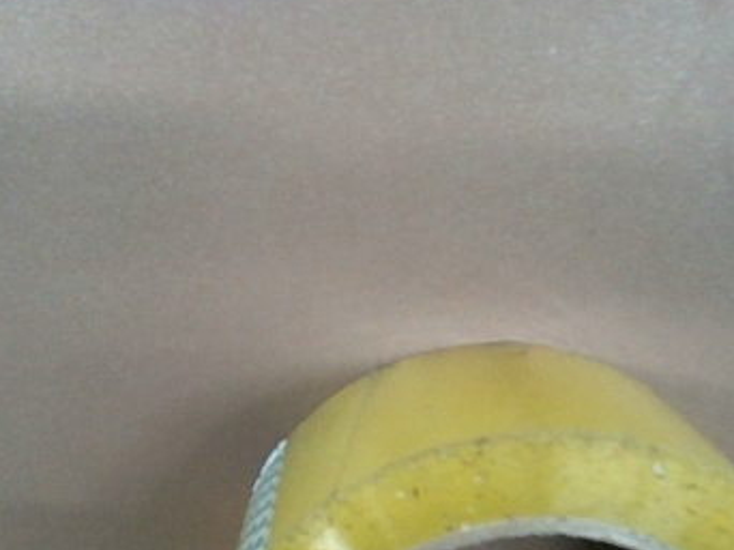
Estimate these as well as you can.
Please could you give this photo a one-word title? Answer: Tape
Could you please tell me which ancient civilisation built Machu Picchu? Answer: Machu Picchu was built by the Inca civilisation in the 15th century.
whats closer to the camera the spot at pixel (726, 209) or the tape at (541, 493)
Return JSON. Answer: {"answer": "tape at (541, 493)"}
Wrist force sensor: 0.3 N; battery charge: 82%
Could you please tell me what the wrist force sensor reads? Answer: 0.3 N
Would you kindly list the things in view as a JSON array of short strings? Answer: ["roll of yellowish tape", "pale ridged strip at the roll's left edge", "plain brownish-grey surface"]
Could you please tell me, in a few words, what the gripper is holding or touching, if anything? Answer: Nothing that can be seen
